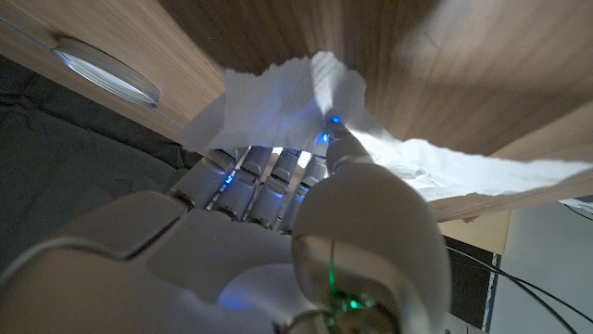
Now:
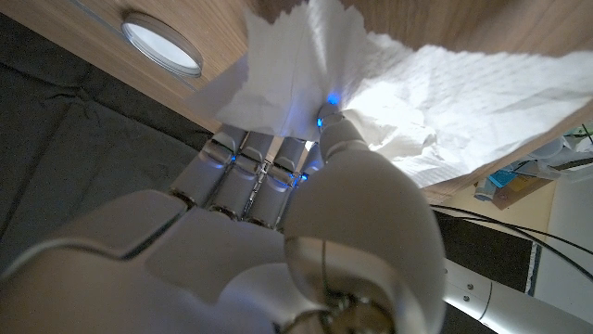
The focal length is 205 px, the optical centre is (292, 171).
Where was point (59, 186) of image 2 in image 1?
out of view
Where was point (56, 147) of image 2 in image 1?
out of view
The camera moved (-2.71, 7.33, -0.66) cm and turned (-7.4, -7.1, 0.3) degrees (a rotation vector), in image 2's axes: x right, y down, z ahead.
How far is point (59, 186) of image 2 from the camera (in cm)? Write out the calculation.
Same point in image 1: out of view, so can't triangulate
Estimated depth ≈ 51.6 cm
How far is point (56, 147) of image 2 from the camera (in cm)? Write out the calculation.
Same point in image 1: out of view, so can't triangulate
Estimated depth ≈ 49.1 cm
